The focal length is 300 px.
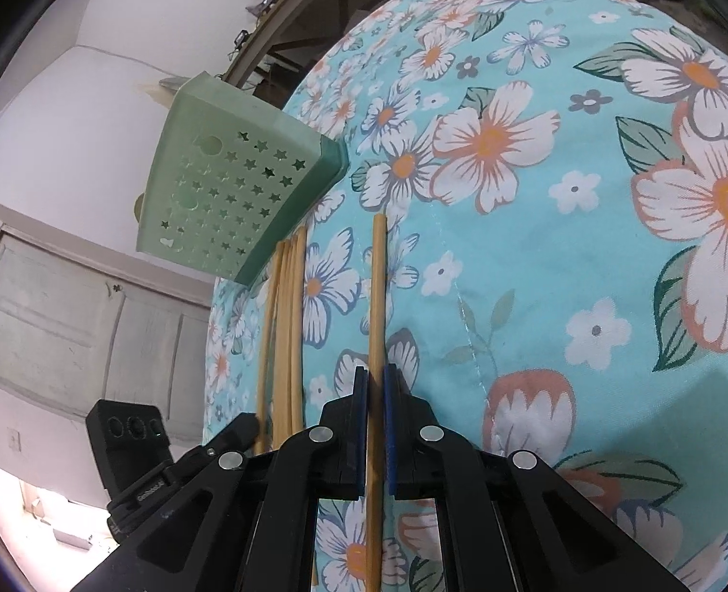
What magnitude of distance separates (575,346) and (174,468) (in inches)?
8.07

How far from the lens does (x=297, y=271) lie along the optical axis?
194mm

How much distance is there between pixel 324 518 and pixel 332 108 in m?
0.350

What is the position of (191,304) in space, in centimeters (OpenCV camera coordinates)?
(-105.6, 4.6, 159.2)

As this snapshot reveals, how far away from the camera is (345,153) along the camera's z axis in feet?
0.694

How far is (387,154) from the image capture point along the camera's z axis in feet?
0.520

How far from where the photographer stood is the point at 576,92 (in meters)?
0.071

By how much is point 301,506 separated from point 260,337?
18.8cm

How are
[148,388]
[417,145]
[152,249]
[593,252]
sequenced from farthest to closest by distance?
[148,388] → [152,249] → [417,145] → [593,252]

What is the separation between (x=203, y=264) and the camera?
0.895ft

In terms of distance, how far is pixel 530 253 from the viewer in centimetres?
8.0

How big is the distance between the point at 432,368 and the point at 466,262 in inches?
1.51

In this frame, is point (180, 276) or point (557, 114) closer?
point (557, 114)

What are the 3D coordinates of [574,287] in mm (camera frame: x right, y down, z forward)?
(57, -3, 65)

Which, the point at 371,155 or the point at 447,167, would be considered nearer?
the point at 447,167

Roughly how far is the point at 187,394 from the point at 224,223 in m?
1.566

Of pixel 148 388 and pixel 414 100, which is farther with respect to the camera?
pixel 148 388

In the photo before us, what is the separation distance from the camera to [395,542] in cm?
8.4

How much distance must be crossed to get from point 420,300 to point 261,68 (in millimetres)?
1999

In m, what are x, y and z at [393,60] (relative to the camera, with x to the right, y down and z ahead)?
(0.021, -0.198, 0.191)

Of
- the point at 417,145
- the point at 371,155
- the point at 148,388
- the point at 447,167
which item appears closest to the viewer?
the point at 447,167

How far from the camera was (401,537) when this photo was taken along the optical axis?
0.083 m

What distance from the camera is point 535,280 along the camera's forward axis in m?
0.076
